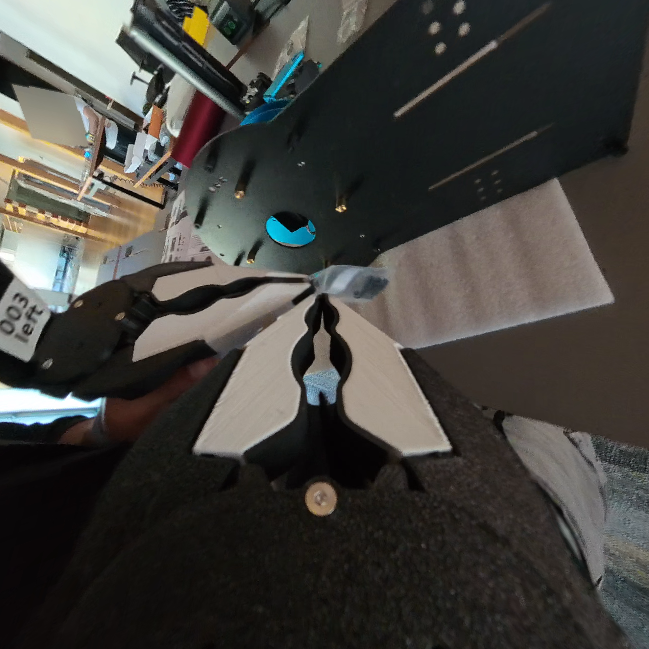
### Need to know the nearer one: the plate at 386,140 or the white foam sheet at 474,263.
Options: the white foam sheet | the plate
the plate

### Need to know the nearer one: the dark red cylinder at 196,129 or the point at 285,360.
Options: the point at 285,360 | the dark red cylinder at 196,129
the point at 285,360

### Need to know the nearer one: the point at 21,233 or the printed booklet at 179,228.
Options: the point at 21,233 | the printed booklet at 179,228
the printed booklet at 179,228

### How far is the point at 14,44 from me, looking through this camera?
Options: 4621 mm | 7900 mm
4621 mm

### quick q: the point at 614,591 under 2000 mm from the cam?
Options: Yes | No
Yes

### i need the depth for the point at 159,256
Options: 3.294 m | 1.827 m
1.827 m

